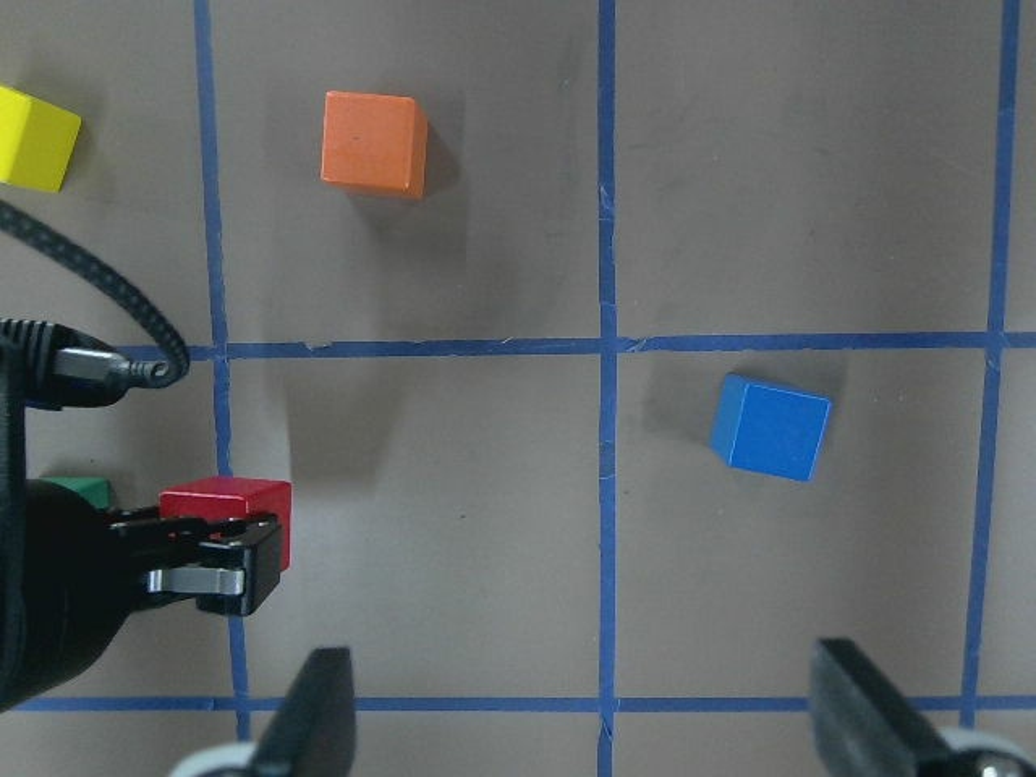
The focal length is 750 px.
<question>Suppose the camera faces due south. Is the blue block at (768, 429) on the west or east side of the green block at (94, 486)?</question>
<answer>West</answer>
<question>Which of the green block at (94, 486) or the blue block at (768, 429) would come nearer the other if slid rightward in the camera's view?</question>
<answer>The green block</answer>
